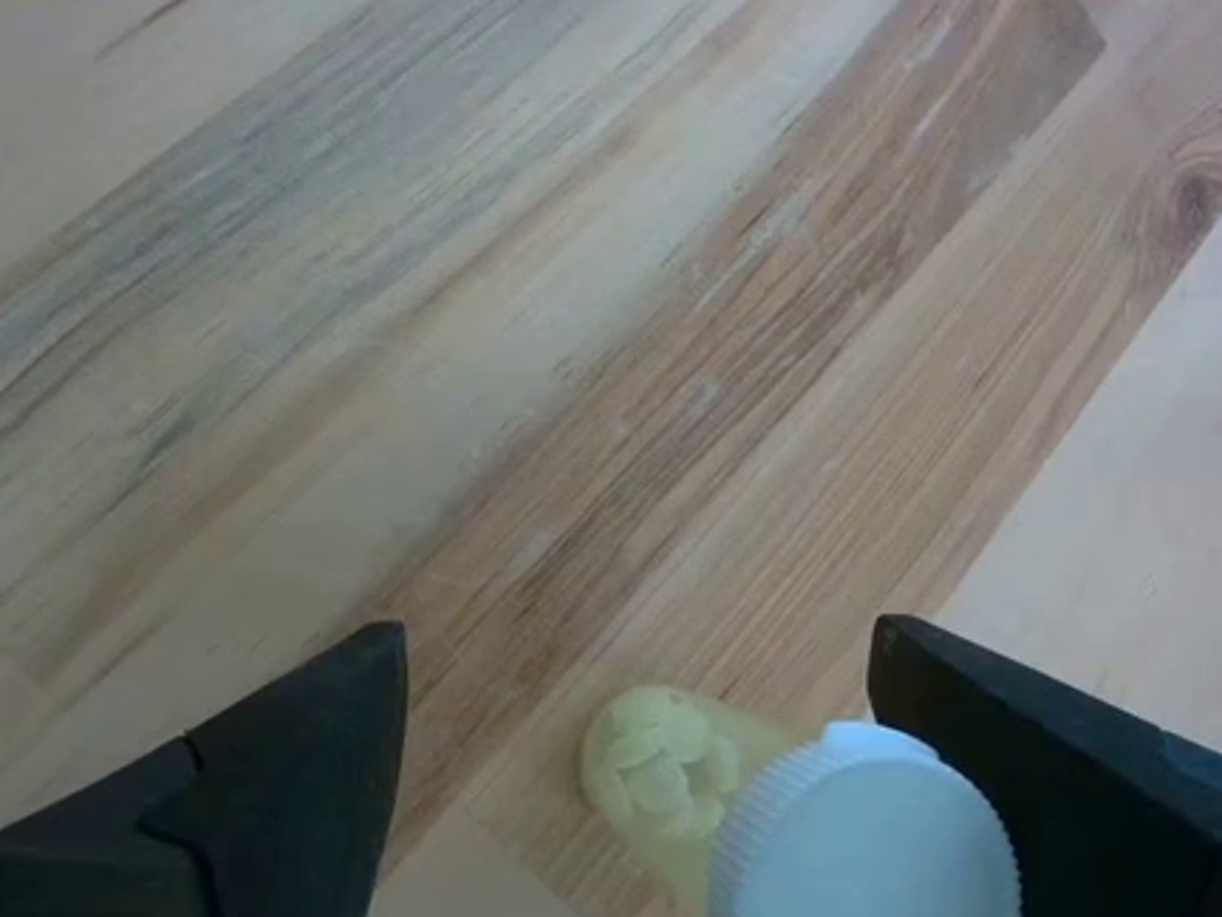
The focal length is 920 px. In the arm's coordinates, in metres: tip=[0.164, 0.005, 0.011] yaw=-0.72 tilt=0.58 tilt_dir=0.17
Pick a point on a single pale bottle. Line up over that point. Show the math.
Single pale bottle: at (858, 875)
Spot straight below the gripper: (563, 648)
Offset right in the image ≈ -0.003 m
Offset up in the image ≈ -0.013 m
Image right, in the arm's axes = (cos(yaw), sin(yaw)) = (cos(-0.72), sin(-0.72)) = (0.752, -0.659)
Image up, in the arm's axes = (-sin(yaw), cos(yaw)) = (0.659, 0.752)
Move = offset right · image right + offset up · image up = -0.003 · (0.752, -0.659) + (-0.013) · (0.659, 0.752) = (-0.011, -0.008) m
Goal = tip + move = (0.164, 0.005) + (-0.011, -0.008) = (0.153, -0.003) m
Length of the move = √((-0.011)² + (-0.008)²) = 0.014 m
Lined up before the move (within 0.02 m)? 0.014 < 0.02, so yes
